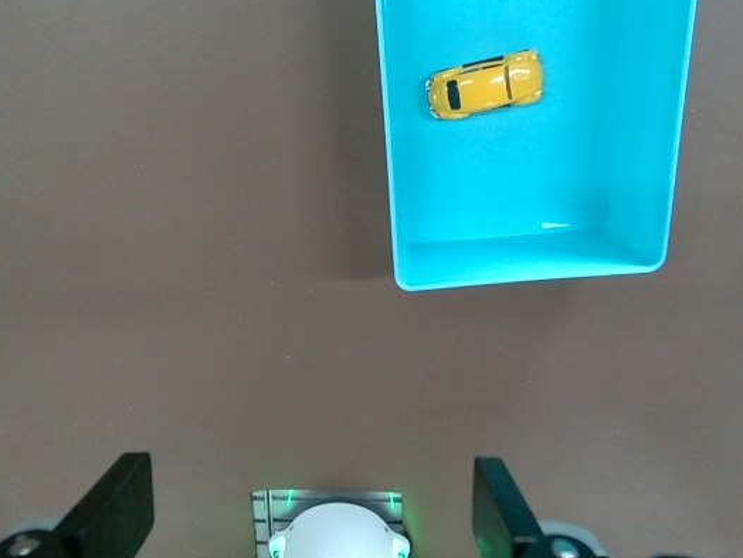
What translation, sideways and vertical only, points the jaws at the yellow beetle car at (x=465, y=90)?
right: 11.6 cm, then up: 18.2 cm
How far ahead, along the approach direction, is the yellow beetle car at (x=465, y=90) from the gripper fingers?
about 35.5 cm
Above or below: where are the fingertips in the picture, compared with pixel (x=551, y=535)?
above
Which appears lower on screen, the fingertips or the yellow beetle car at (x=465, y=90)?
the fingertips
